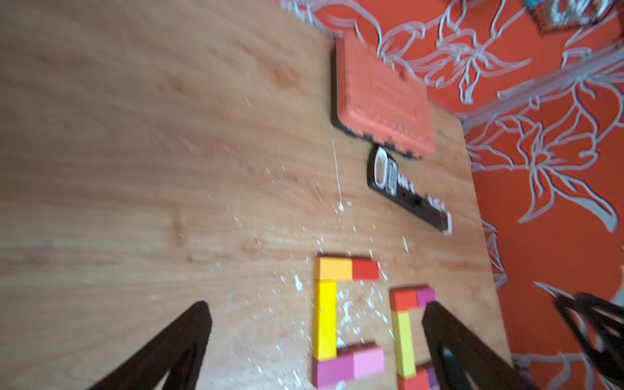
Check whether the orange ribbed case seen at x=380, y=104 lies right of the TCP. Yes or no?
yes
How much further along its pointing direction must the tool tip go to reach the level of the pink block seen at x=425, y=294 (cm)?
~22.9 centimetres
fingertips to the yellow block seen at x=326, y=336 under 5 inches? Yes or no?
no
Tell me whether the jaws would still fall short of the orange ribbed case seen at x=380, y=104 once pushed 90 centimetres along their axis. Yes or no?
no
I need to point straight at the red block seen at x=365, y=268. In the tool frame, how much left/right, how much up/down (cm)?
8.2 centimetres right and 18.6 centimetres down
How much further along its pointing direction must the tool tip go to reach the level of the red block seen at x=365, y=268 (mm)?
~204 millimetres
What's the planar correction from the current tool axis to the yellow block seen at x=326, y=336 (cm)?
1.5 centimetres right and 21.6 centimetres down
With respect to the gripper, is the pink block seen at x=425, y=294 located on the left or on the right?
right
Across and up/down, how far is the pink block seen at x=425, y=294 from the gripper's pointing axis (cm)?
21.4 centimetres right and 27.5 centimetres down
